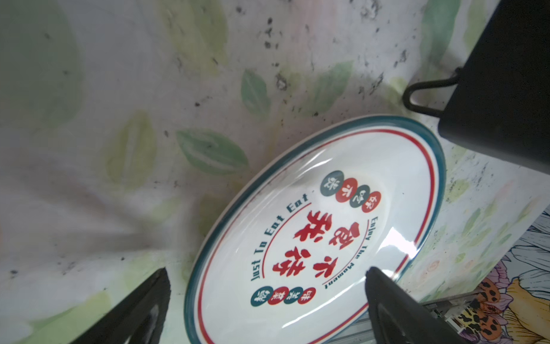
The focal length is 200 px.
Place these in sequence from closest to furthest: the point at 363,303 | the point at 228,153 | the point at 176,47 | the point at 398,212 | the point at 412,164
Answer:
the point at 176,47 → the point at 228,153 → the point at 412,164 → the point at 398,212 → the point at 363,303

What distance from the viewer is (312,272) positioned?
166 mm

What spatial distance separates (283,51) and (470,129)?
0.10 meters

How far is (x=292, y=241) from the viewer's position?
139 millimetres

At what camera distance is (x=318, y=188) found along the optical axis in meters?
0.12

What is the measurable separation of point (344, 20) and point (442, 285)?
0.47 meters

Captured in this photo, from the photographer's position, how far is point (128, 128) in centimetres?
7.8

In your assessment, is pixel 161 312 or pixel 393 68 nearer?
pixel 161 312

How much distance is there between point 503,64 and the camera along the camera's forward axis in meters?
0.10

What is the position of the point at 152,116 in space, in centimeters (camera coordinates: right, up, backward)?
(-5.0, 2.1, -7.9)

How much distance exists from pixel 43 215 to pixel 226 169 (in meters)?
0.07

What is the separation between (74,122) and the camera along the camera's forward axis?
0.07 meters

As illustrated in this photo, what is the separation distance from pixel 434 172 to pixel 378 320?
0.370ft

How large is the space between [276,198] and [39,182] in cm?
9.8

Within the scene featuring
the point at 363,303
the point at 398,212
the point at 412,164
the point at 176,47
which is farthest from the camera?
the point at 363,303

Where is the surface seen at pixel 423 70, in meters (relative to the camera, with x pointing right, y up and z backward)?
(0.095, 0.061, -0.129)

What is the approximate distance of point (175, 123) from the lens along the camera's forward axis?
8.4 cm

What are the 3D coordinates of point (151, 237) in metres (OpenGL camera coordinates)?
(-0.064, -0.031, -0.102)

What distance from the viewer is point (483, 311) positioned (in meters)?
0.56

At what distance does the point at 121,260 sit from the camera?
0.10 metres

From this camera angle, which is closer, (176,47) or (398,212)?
(176,47)

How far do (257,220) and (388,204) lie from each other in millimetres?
112
